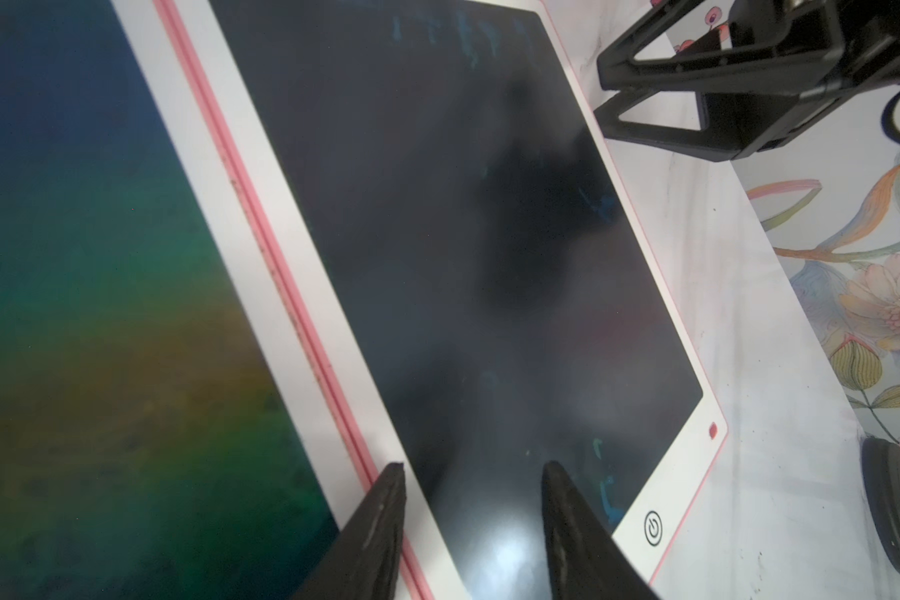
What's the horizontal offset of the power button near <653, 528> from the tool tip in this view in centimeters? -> right: 8.3 cm
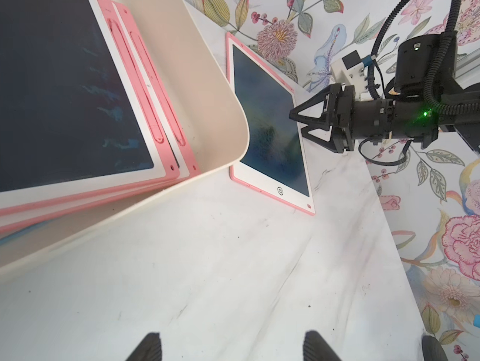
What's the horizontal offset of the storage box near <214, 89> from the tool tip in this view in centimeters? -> left: 2.0 cm
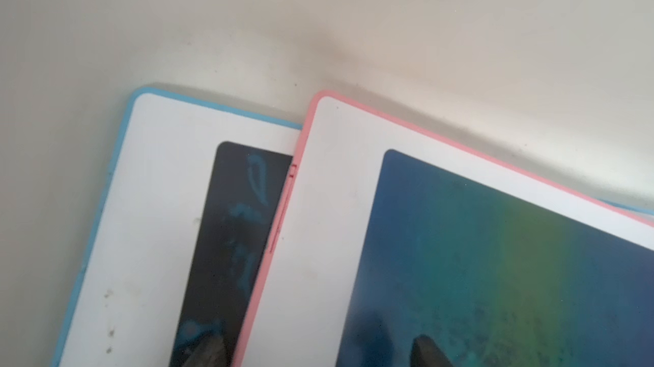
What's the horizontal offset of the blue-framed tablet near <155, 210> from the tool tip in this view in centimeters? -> left: 4.7 cm
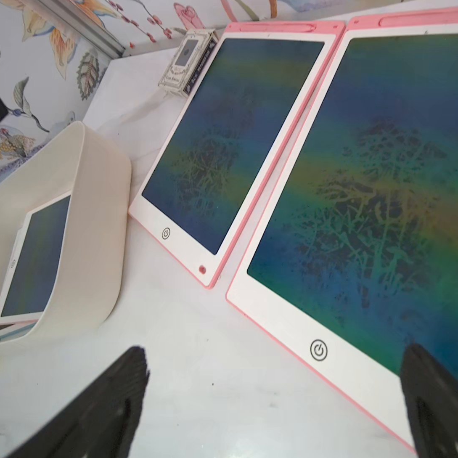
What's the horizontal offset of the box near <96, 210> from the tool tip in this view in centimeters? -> left: 21.0 cm
